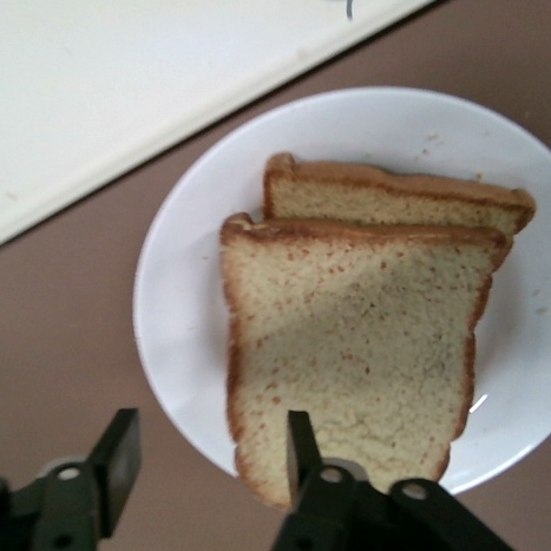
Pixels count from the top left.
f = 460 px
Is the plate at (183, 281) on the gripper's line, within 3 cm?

no

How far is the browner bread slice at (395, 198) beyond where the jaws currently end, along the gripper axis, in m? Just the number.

0.038

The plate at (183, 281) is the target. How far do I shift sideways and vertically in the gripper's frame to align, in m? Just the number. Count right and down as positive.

-0.020, -0.046

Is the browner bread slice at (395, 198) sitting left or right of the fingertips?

right

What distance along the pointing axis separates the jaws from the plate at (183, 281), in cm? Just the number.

7.2

